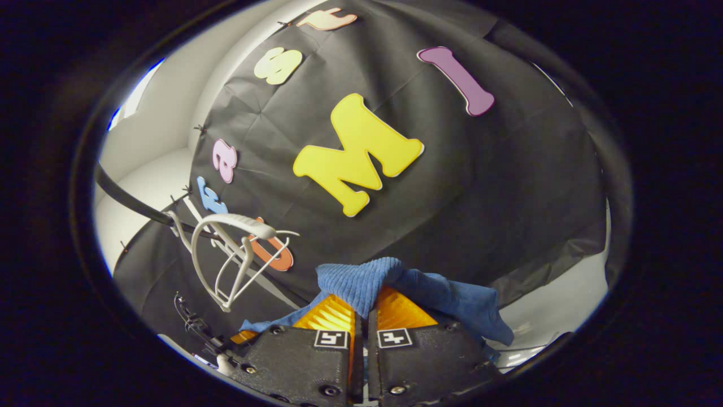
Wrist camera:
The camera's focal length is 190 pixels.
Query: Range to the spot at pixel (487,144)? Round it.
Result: 40 centimetres
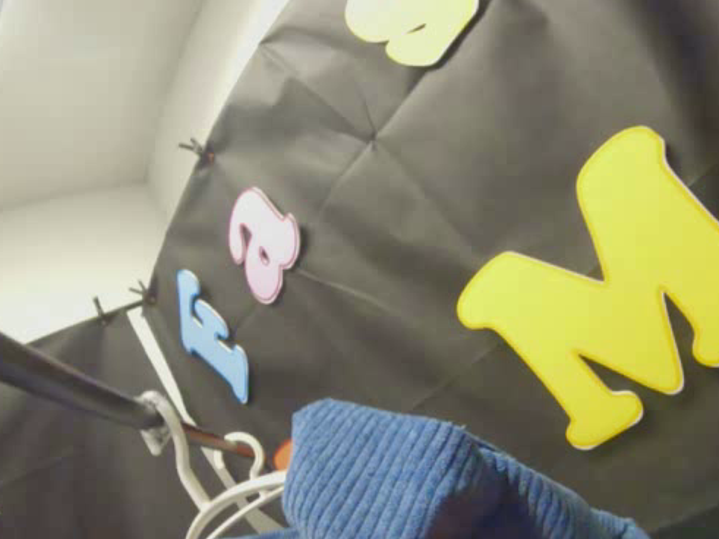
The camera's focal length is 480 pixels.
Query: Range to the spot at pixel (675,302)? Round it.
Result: 41 centimetres
